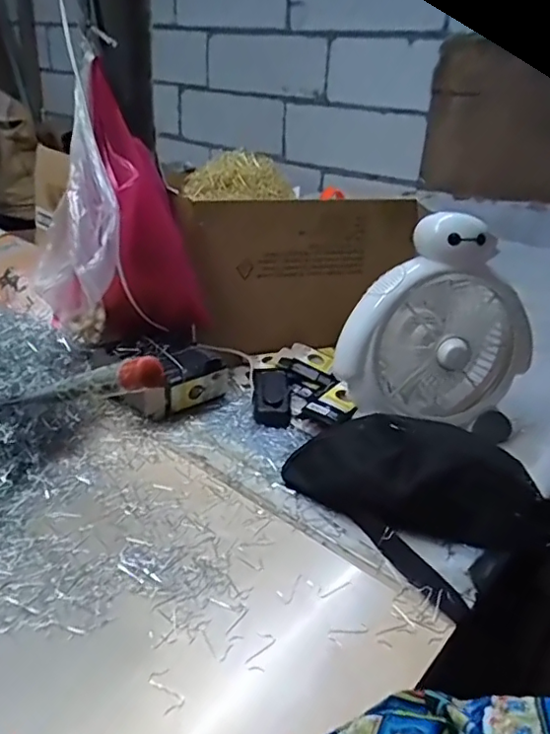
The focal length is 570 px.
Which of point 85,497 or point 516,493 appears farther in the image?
point 85,497

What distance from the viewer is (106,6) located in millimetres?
661

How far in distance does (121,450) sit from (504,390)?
0.507 metres

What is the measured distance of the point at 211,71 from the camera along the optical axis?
2.306m

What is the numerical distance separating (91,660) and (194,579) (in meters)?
0.107

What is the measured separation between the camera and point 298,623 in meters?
0.485

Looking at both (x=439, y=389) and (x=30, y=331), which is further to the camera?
(x=439, y=389)

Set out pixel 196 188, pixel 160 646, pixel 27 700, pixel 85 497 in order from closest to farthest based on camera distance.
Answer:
pixel 27 700, pixel 160 646, pixel 85 497, pixel 196 188

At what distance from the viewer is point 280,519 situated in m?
0.598

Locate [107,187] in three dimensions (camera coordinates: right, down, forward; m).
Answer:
(-0.197, -0.211, 0.673)

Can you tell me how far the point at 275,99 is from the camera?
7.145ft

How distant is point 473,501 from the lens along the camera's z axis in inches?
21.04

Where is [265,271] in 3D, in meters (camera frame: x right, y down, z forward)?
(-0.014, -0.139, 0.839)

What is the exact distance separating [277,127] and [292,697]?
7.290 ft

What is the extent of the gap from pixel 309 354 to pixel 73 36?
0.514 meters

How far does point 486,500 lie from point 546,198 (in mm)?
1237

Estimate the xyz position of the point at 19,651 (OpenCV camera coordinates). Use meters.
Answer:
(-0.201, 0.224, 0.450)

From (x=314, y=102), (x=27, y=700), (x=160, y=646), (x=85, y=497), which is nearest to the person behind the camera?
(x=27, y=700)

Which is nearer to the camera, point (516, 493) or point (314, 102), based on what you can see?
point (516, 493)

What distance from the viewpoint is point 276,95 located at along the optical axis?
2148 millimetres

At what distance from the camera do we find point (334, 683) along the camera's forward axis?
44.0cm

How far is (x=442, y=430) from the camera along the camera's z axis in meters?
0.617

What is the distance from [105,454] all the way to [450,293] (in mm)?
469
